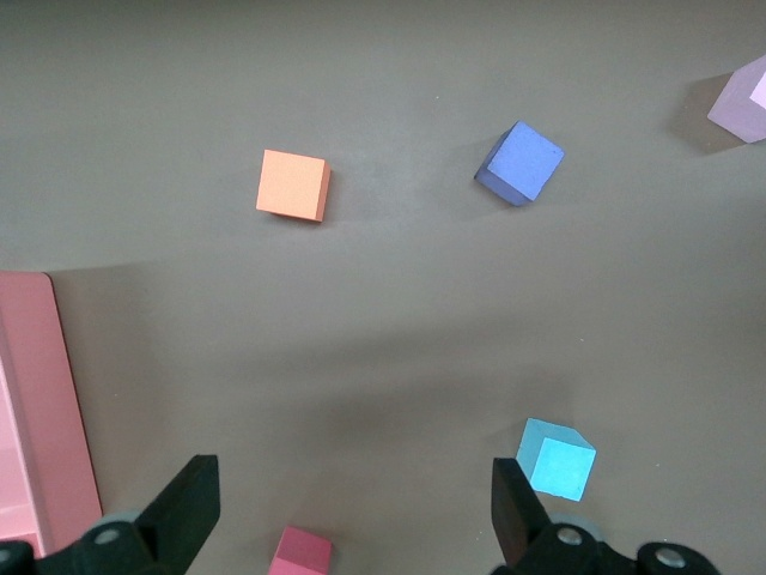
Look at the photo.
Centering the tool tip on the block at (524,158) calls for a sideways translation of 5.8 inches to the right.
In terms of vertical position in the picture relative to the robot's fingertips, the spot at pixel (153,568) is further down.
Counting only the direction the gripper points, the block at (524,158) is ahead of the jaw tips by 12.3 inches.
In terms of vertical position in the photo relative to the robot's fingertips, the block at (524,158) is further up.
